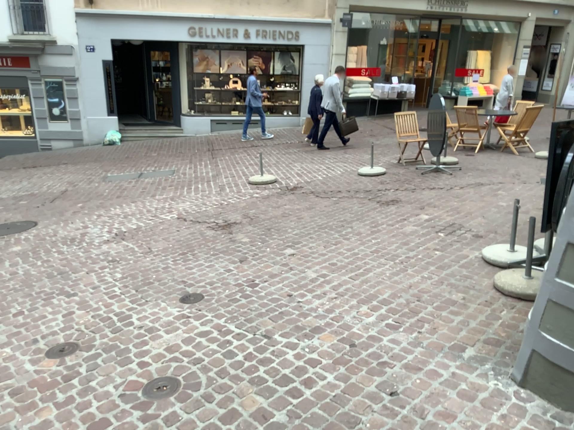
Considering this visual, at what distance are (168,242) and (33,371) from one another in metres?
2.30

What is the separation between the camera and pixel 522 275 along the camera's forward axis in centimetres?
344

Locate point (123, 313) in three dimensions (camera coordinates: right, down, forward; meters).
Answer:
(-1.15, 0.71, 3.44)

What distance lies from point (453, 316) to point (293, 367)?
3.82ft

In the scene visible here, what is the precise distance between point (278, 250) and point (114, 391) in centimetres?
223

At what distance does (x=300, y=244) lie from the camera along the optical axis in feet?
15.3

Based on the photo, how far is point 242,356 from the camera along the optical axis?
279cm

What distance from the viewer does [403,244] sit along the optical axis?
450cm

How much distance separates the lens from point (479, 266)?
12.7 feet

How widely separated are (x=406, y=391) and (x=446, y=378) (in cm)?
25

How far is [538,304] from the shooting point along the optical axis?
225cm

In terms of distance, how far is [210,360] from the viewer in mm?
2766

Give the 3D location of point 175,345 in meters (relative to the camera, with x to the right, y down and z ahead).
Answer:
(-0.67, 0.81, 2.96)

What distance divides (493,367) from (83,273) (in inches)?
135

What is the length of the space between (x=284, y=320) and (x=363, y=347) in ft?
1.97

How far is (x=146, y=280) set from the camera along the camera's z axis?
4023 mm

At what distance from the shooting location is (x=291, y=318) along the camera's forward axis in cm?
320

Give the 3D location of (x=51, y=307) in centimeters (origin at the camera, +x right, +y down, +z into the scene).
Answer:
(-177, 70, 364)
